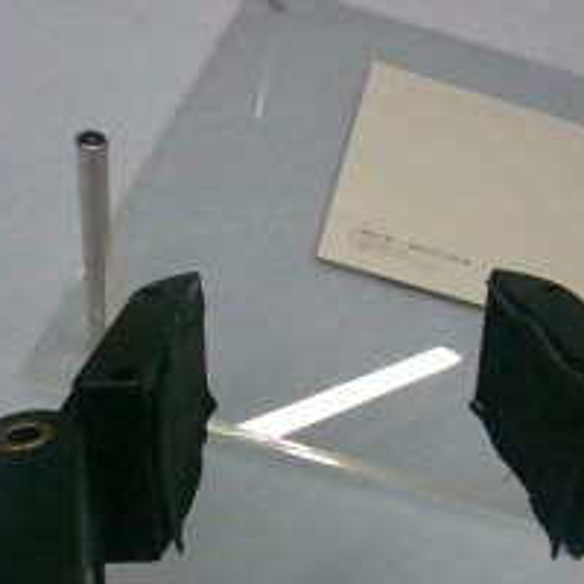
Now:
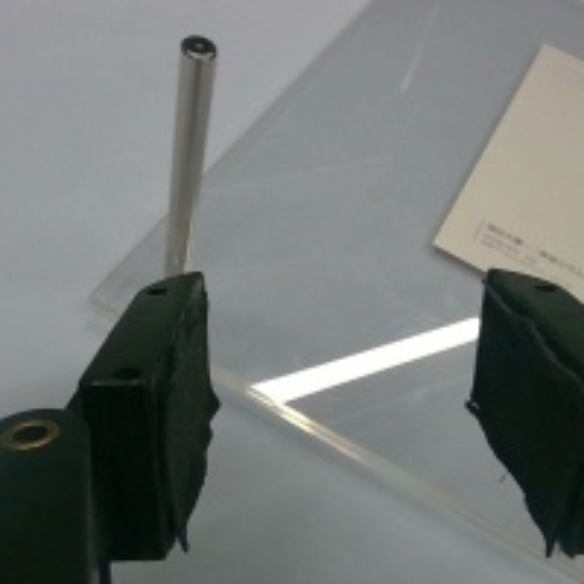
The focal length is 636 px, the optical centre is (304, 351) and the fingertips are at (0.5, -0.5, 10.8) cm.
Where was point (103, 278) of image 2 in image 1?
[38, 338]
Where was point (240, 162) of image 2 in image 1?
[136, 214]
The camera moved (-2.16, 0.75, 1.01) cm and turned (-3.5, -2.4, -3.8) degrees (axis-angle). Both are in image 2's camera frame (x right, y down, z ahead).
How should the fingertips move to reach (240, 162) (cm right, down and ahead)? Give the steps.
Same point in image 1: (136, 214)
Lens distortion: small
Without the rotation = (136, 214) rotated by (3.5, 2.4, 3.8) degrees = (173, 164)
Parallax in x = 173 - 240 = -67 px
Pixels from centre = 173 - 304 = -131 px
Depth = (focal length · move right - pixels from centre · move ahead) / parallax = (636 · (-2.16) - (-131) · 1.01) / (-67) = (-1373.76 - (-132.31)) / (-67) = -1241.45 / (-67) = 18.5 cm
Right of the camera = (x - centre x) · depth / focal length = (240 - 304) · 18.5 / 636 = -1.9 cm
Down from the camera = (y - centre y) · depth / focal length = (162 - 351) · 18.5 / 636 = -5.5 cm
Offset = (right, down, depth) - fingertips = (-1.9, -5.5, 18.5) - (0.5, -0.5, 10.8) = (-2.4, -5.0, 7.7) cm
If I closed now, would that point be between the fingertips? no
